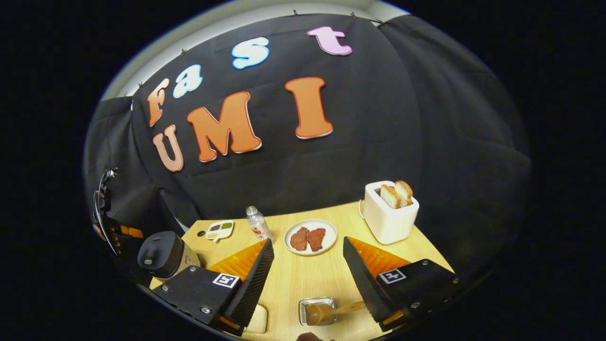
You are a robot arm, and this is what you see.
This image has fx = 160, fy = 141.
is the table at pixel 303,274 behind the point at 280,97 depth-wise Nope.
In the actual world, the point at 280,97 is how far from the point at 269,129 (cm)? 16.5 centimetres.
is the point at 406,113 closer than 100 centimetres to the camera Yep.
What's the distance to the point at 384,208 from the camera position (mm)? 392 millimetres.
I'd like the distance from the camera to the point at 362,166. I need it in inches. 27.2 inches.
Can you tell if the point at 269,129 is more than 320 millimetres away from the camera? Yep.
